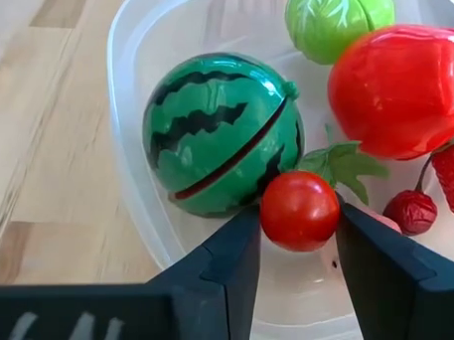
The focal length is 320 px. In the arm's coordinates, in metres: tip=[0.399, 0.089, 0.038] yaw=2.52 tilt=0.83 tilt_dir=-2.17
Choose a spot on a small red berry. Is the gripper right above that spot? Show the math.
Small red berry: pixel (299, 210)
Going straight down, the gripper lands at: (303, 217)
Error right in the picture ≈ -0.003 m
Error up in the picture ≈ -0.003 m
Picture right, in the arm's axes = (cos(yaw), sin(yaw)) = (cos(2.52), sin(2.52)) = (-0.813, 0.582)
Picture up, in the arm's axes = (-sin(yaw), cos(yaw)) = (-0.582, -0.813)
Move = error right × picture right + error up × picture up = -0.003 × (-0.813, 0.582) + (-0.003) × (-0.582, -0.813) = (0.004, 0.001) m
Target = tip + move = (0.399, 0.089) + (0.004, 0.001) = (0.403, 0.090) m
Distance to move = √(0.004² + 0.001²) = 0.004 m
Lined up (within 0.02 m)? 0.004 < 0.02, so yes
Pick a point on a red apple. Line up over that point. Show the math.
Red apple: pixel (409, 86)
Going straight down, the gripper lands at: (303, 217)
Error right in the picture ≈ 0.040 m
Error up in the picture ≈ 0.044 m
Picture right, in the arm's axes = (cos(yaw), sin(yaw)) = (cos(2.52), sin(2.52)) = (-0.813, 0.582)
Picture up, in the arm's axes = (-sin(yaw), cos(yaw)) = (-0.582, -0.813)
Move = error right × picture right + error up × picture up = 0.040 × (-0.813, 0.582) + 0.044 × (-0.582, -0.813) = (-0.058, -0.012) m
Target = tip + move = (0.399, 0.089) + (-0.058, -0.012) = (0.341, 0.077) m
Distance to move = √((-0.058)² + (-0.012)²) = 0.059 m
Already lined up (within 0.02 m)? 0.059 ≥ 0.02, so no
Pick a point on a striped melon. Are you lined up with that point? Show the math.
Striped melon: pixel (221, 131)
Going straight down, the gripper lands at: (303, 217)
Error right in the picture ≈ -0.027 m
Error up in the picture ≈ 0.022 m
Picture right, in the arm's axes = (cos(yaw), sin(yaw)) = (cos(2.52), sin(2.52)) = (-0.813, 0.582)
Picture up, in the arm's axes = (-sin(yaw), cos(yaw)) = (-0.582, -0.813)
Move = error right × picture right + error up × picture up = -0.027 × (-0.813, 0.582) + 0.022 × (-0.582, -0.813) = (0.009, -0.034) m
Target = tip + move = (0.399, 0.089) + (0.009, -0.034) = (0.408, 0.055) m
Distance to move = √(0.009² + (-0.034)²) = 0.035 m
Lined up (within 0.02 m)? 0.035 ≥ 0.02, so no
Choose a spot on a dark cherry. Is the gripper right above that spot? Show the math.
Dark cherry: pixel (411, 211)
Going straight down, the gripper lands at: (303, 217)
Error right in the picture ≈ 0.048 m
Error up in the picture ≈ 0.010 m
Picture right, in the arm's axes = (cos(yaw), sin(yaw)) = (cos(2.52), sin(2.52)) = (-0.813, 0.582)
Picture up, in the arm's axes = (-sin(yaw), cos(yaw)) = (-0.582, -0.813)
Move = error right × picture right + error up × picture up = 0.048 × (-0.813, 0.582) + 0.010 × (-0.582, -0.813) = (-0.045, 0.020) m
Target = tip + move = (0.399, 0.089) + (-0.045, 0.020) = (0.354, 0.109) m
Distance to move = √((-0.045)² + 0.020²) = 0.049 m
Lined up (within 0.02 m)? 0.049 ≥ 0.02, so no
